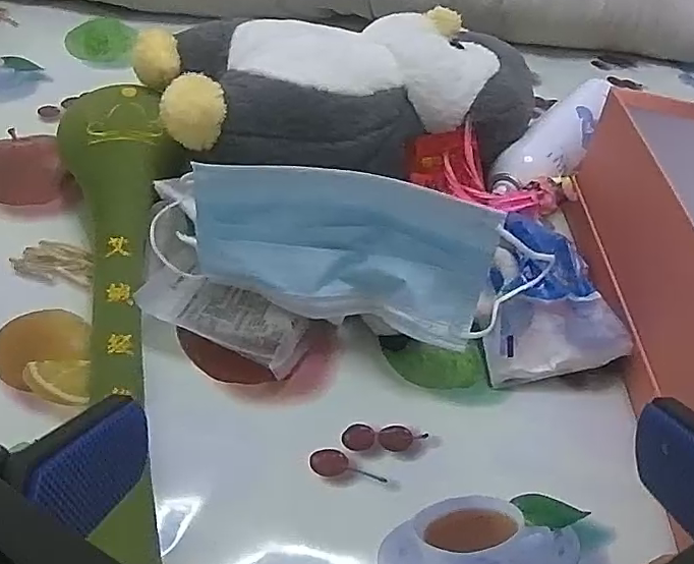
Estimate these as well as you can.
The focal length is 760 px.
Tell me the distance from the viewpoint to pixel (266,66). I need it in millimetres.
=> Somewhere near 521 millimetres.
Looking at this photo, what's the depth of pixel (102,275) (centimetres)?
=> 44.0 centimetres, roughly.
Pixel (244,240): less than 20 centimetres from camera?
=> no
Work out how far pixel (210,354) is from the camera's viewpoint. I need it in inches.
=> Estimated at 17.9 inches.
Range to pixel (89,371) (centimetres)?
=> Somewhere near 40.0 centimetres.
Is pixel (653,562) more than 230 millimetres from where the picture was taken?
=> yes
